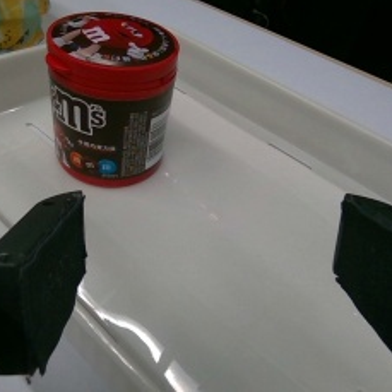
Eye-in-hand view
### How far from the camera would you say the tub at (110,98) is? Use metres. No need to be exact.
That's 0.17 metres.

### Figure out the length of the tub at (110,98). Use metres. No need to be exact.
0.09 metres or so.

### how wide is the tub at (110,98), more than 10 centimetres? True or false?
false

